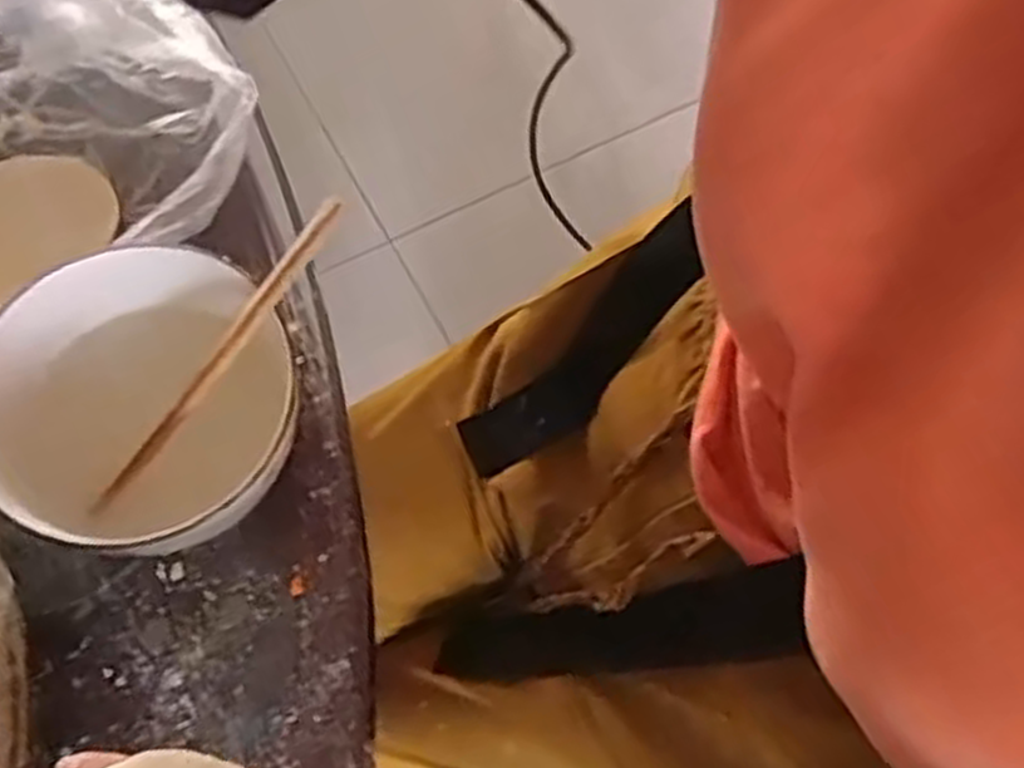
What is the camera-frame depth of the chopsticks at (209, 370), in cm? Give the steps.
Edge pixels: (338, 202), (101, 513)
Physical size across the line of sight ≈ 13.4 cm
Size in pixels = √((338 - 101)² + (513 - 202)²) = 391 px
Focal length ≈ 1000 px
Distance = focal length × physical size / size in pixels = 1000 × 13.4 / 391 = 34.3 cm
